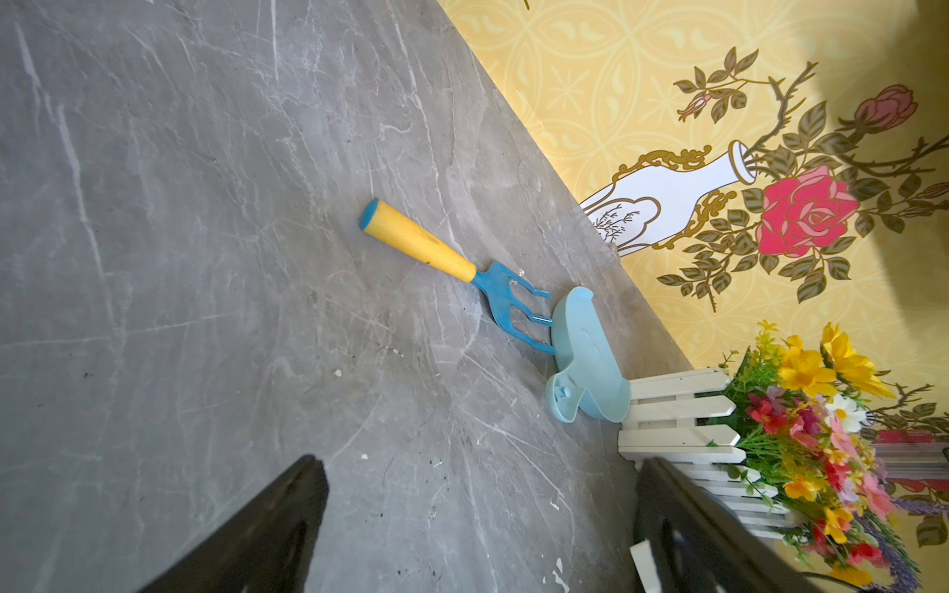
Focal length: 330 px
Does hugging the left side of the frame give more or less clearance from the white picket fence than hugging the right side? More.
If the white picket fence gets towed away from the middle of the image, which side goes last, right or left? Left.
